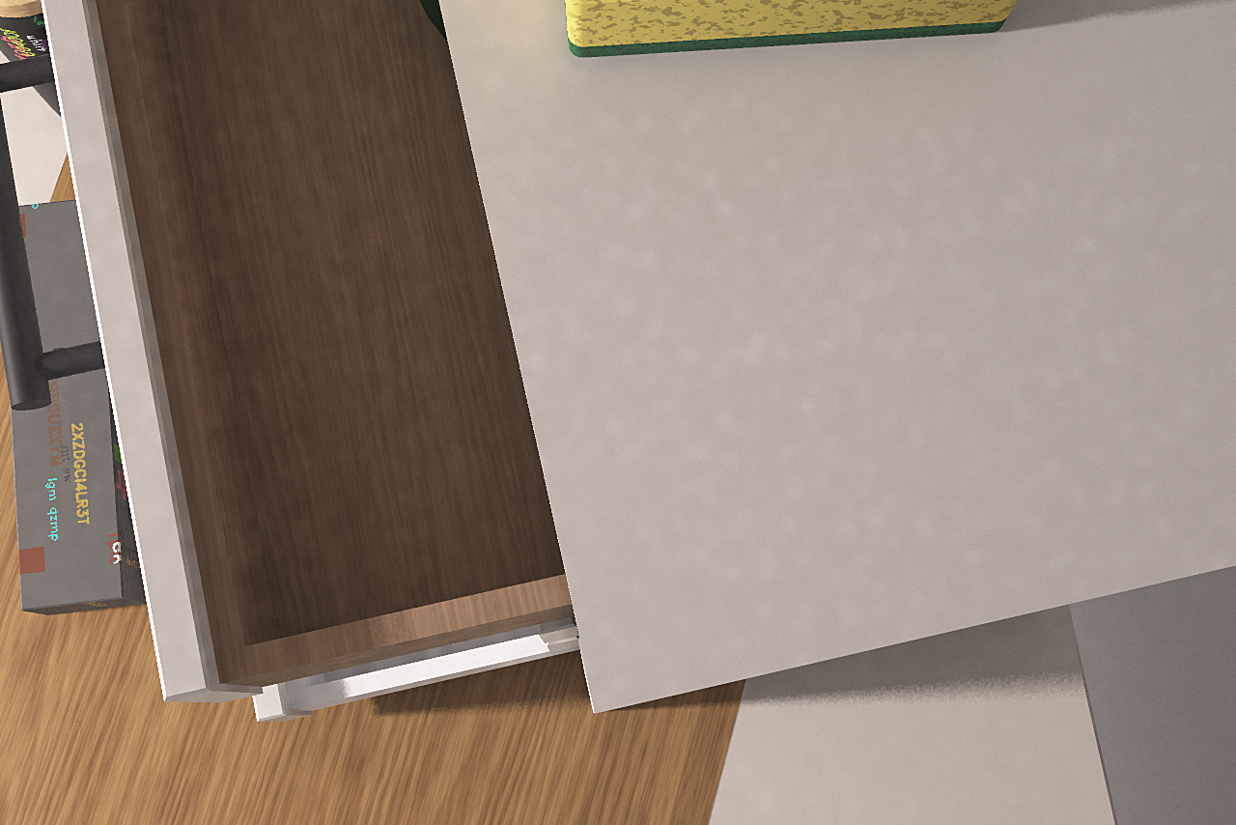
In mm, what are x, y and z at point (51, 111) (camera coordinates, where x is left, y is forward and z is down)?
(280, 810, -149)

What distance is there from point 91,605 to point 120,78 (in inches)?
14.01

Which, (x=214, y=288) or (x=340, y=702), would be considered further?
(x=340, y=702)

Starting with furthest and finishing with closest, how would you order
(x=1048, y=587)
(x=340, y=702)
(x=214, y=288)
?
1. (x=340, y=702)
2. (x=214, y=288)
3. (x=1048, y=587)

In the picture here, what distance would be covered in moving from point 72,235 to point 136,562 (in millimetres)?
155

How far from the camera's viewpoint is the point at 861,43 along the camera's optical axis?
42.4 cm

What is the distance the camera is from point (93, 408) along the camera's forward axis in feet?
2.444

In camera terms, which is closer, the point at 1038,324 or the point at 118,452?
the point at 1038,324

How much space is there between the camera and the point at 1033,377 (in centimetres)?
40.9

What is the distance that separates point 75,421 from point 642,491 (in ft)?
1.395

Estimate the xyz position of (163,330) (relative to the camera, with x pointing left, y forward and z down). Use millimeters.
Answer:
(122, 440, -22)

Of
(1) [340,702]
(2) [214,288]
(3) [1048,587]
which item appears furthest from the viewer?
(1) [340,702]

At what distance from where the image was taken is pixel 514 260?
1.352ft

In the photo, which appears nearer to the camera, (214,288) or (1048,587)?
(1048,587)

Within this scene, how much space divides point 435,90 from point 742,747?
375 millimetres

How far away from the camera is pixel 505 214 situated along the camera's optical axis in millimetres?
414

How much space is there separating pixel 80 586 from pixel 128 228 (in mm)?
340

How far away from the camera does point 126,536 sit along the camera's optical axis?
0.745 m

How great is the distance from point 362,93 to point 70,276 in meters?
0.303

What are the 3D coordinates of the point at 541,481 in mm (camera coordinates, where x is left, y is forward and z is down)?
(23, 489, 21)

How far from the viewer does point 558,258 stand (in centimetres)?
41.2

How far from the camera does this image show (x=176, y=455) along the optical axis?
432 millimetres

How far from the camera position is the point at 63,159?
80.5 centimetres
